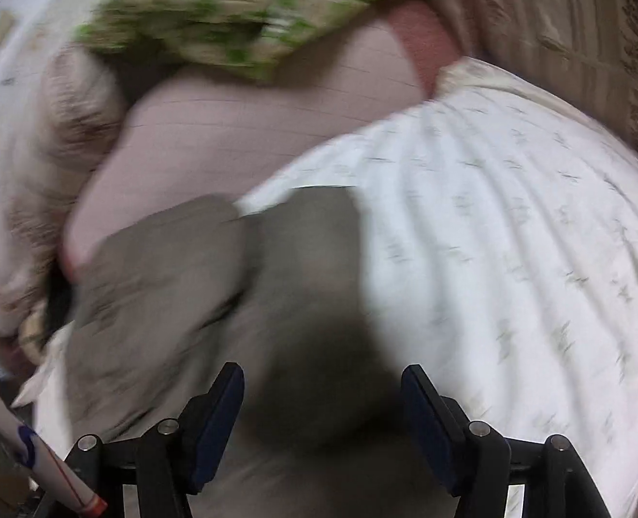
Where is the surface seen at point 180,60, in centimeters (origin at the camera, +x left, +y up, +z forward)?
(23.2, 34.4, 38.0)

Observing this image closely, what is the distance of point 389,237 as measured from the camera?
9.86 inches

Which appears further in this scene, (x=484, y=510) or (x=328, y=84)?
(x=328, y=84)

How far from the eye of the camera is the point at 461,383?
0.164 metres

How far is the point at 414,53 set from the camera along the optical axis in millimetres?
324

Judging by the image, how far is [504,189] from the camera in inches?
8.57

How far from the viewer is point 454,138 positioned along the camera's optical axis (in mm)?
277

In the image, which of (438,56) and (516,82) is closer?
(516,82)

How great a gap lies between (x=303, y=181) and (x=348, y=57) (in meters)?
0.181

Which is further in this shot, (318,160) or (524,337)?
(318,160)

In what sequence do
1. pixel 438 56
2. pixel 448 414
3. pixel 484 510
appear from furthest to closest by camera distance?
1. pixel 438 56
2. pixel 448 414
3. pixel 484 510

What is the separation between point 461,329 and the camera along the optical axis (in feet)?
0.596

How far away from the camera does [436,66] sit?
0.337 meters

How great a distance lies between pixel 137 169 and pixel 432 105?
426mm

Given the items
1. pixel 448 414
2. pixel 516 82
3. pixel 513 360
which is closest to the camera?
pixel 448 414

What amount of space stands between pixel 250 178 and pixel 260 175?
14 millimetres

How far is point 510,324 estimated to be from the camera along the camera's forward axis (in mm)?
167

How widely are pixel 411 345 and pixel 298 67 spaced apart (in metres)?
0.344

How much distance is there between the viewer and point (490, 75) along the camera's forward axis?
29.6 centimetres

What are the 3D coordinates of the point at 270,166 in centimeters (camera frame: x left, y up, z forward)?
(6.6, 12.8, 39.2)

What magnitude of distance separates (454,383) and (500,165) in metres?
0.199

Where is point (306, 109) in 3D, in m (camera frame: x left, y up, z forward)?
(0.016, 0.196, 0.354)

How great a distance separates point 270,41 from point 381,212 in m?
0.219
